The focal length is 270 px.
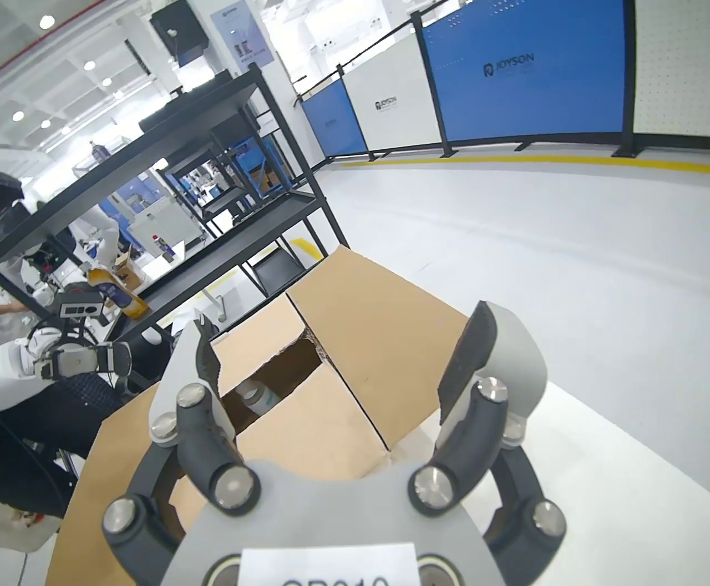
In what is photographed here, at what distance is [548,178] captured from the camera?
1616 mm

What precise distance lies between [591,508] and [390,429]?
207 millimetres

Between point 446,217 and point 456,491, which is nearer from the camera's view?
point 456,491

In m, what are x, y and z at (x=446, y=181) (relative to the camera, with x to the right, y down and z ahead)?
(0.828, -0.989, 2.168)

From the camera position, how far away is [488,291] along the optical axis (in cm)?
118.8

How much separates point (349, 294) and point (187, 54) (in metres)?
3.982

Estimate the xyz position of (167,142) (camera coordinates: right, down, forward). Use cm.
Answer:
(-44.9, -39.8, 63.1)

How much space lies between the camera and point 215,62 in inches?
108.68

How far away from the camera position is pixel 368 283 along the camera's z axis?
32.9cm

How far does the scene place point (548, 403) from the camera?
0.290 m

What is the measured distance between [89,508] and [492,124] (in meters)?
2.835

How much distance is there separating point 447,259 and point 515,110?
146.5cm

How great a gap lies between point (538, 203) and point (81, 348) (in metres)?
1.985

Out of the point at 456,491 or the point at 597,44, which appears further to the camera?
the point at 597,44

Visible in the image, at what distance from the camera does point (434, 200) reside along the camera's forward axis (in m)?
2.021

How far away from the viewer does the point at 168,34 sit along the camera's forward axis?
8.022ft

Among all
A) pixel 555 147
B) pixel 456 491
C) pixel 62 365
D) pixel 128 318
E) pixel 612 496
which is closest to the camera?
pixel 456 491

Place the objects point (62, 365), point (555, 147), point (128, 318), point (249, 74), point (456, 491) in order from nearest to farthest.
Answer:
point (456, 491)
point (62, 365)
point (249, 74)
point (128, 318)
point (555, 147)

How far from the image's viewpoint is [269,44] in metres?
2.633

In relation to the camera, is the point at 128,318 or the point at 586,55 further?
the point at 586,55

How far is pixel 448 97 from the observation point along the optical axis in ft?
7.002

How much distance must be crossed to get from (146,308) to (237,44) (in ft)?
10.780

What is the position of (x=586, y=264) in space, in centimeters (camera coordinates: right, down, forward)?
(102.0, -15.7, 107.9)
